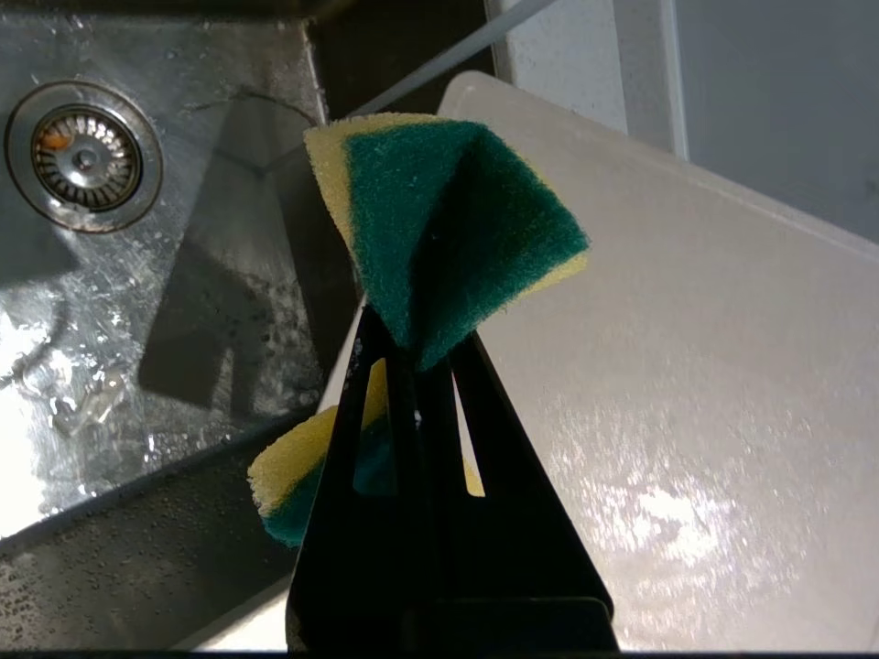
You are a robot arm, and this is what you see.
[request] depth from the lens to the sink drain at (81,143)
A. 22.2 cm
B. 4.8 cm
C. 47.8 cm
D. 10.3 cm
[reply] C. 47.8 cm
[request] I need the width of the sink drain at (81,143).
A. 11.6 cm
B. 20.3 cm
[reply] A. 11.6 cm
